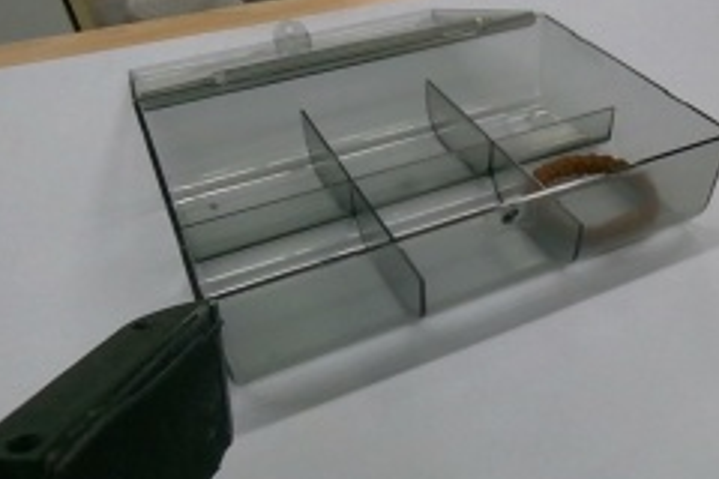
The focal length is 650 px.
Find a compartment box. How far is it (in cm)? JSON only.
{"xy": [447, 121], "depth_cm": 28.6}
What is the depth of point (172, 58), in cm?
37.0
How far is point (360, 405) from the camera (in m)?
0.196
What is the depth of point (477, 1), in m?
0.430
